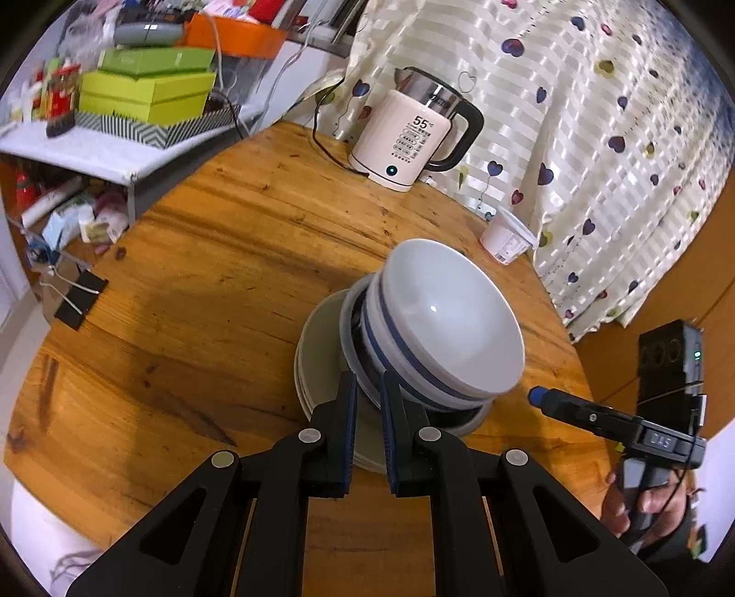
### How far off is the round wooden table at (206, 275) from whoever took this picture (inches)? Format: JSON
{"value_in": 8.3}

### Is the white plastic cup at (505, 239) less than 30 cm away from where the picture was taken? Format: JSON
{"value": false}

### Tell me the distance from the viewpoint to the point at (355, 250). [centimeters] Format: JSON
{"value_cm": 32.7}

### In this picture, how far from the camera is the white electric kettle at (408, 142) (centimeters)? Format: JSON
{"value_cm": 44.3}

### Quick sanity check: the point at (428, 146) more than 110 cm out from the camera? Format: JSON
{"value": false}

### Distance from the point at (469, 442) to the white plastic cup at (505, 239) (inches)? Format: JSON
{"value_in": 17.0}

